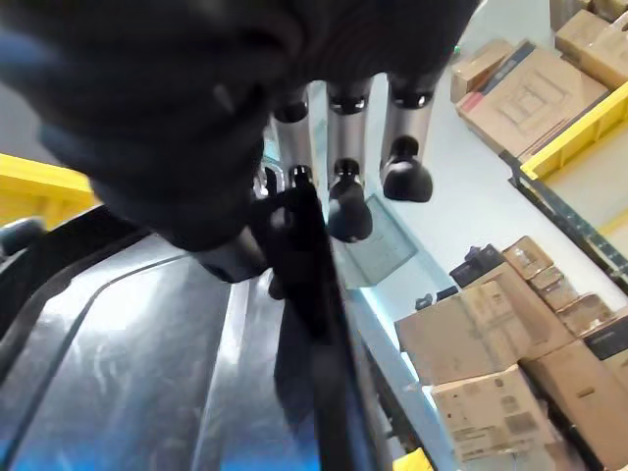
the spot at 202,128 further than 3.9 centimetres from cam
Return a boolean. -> True
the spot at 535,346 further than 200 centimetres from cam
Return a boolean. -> False
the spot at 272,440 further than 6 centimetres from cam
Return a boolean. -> True
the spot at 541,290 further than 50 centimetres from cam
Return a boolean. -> True
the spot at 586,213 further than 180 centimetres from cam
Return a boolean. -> False
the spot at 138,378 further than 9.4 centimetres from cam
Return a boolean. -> True
